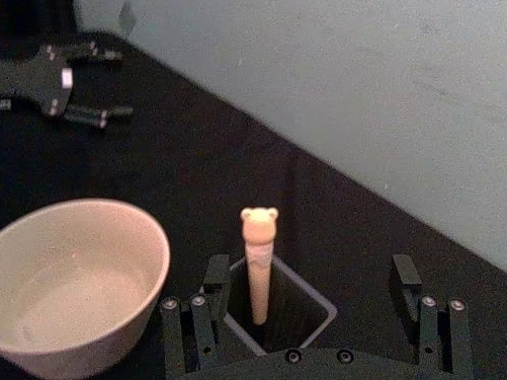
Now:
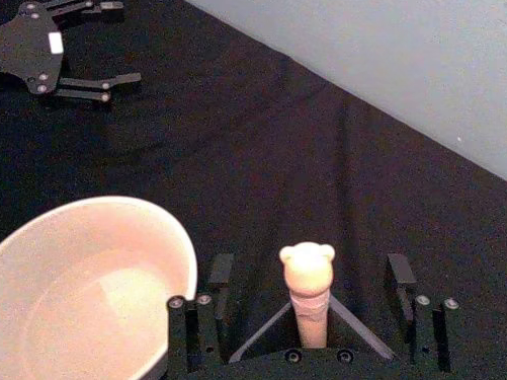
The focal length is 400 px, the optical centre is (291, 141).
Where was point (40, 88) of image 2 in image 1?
[52, 111]
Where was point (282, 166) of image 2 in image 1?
[241, 198]
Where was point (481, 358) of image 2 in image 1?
[394, 347]
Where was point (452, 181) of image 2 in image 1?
[379, 219]
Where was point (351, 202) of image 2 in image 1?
[297, 229]
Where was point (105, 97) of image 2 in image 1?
[103, 124]
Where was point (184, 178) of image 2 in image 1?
[156, 202]
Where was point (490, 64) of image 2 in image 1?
[407, 127]
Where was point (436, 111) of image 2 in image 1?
[369, 164]
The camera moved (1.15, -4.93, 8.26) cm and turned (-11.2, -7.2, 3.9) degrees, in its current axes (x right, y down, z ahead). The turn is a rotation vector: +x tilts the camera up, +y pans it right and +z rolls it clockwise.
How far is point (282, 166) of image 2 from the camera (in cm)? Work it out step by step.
In image 1: (241, 198)
Lens distortion: small
Corrected for the turn = (241, 198) rotated by (11.2, 7.2, -3.9) degrees = (293, 121)
Parallax in y = 121 - 166 = -45 px
Pixels from centre = 121 - 141 = -20 px
Depth = (focal length * move down - pixels from centre * move ahead) / parallax = (400 * (-4.93) - (-20) * 8.26) / (-45) = (-1972 - (-165.2)) / (-45) = -1806.8 / (-45) = 40.2 cm
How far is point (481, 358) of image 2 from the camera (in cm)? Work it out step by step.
In image 1: (394, 347)
Lens distortion: small
Corrected for the turn = (394, 347) rotated by (11.2, 7.2, -3.9) degrees = (451, 254)
Parallax in y = 254 - 358 = -104 px
Pixels from centre = 254 - 141 = 113 px
Depth = (focal length * move down - pixels from centre * move ahead) / parallax = (400 * (-4.93) - 113 * 8.26) / (-104) = (-1972 - 933.38) / (-104) = -2905.38 / (-104) = 27.9 cm
